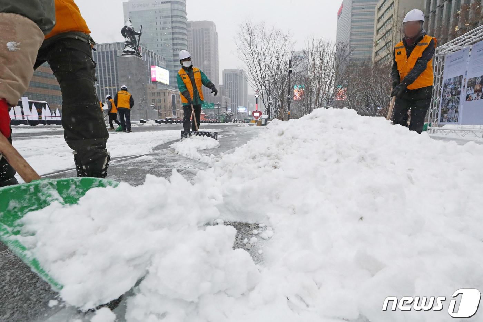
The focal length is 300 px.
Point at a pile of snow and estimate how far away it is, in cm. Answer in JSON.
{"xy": [194, 146], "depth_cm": 366.3}
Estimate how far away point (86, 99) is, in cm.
182.9
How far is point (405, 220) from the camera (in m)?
1.531
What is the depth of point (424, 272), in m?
1.314
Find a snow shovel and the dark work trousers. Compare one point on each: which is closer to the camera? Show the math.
Snow shovel: pixel (196, 131), depth ≈ 429.2 cm
Dark work trousers: pixel (78, 96), depth ≈ 180.8 cm
Depths: 180.8 < 429.2
Answer: dark work trousers
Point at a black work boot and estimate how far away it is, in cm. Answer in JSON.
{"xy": [92, 166], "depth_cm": 182.0}
